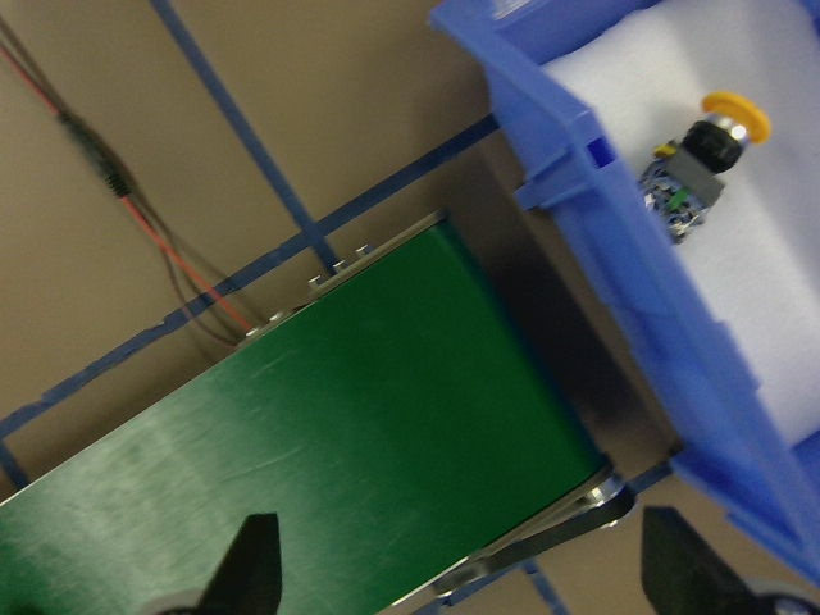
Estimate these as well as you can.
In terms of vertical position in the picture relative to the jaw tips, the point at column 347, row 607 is further down.
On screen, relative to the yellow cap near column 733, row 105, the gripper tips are lower.
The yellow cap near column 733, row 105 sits 0.258 m from the gripper's fingertips.
